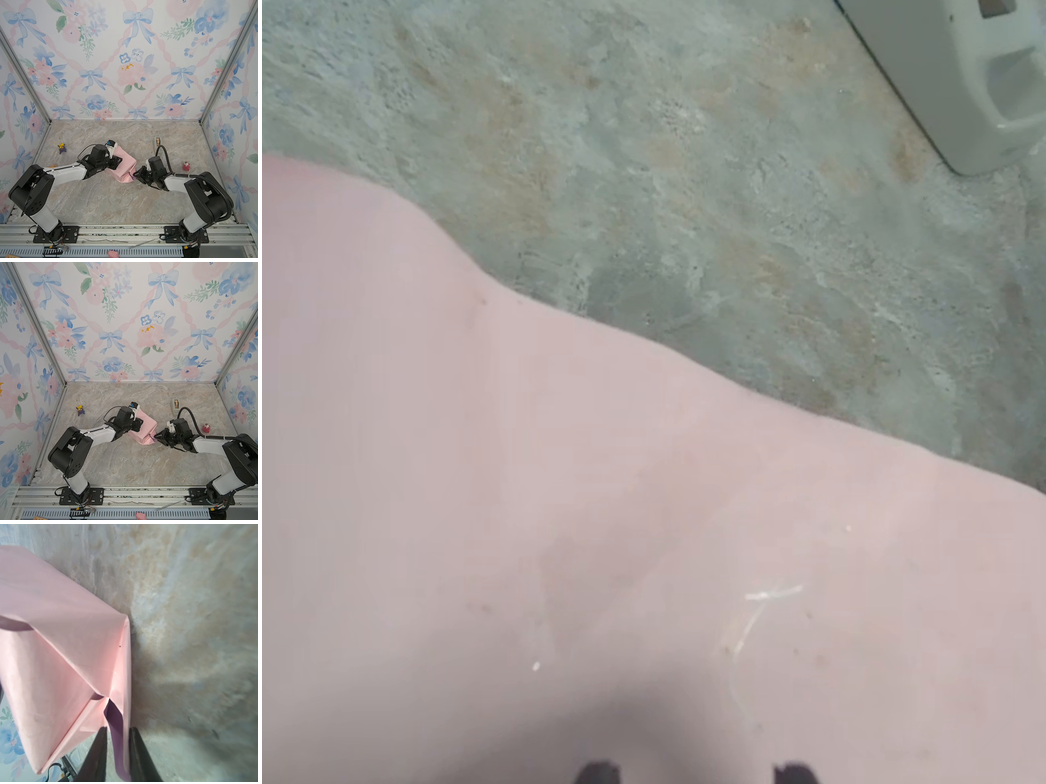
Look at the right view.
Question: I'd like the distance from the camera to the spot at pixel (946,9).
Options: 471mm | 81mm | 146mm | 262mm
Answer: 262mm

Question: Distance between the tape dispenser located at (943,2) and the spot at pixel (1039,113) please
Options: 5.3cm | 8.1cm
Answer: 5.3cm

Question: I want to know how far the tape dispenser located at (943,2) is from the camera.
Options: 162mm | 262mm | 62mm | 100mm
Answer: 262mm

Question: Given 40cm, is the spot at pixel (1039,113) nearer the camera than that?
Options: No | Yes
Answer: Yes

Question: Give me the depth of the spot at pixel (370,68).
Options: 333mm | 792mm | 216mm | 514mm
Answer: 216mm

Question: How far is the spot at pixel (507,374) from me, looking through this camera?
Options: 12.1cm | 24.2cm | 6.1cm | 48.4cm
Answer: 12.1cm

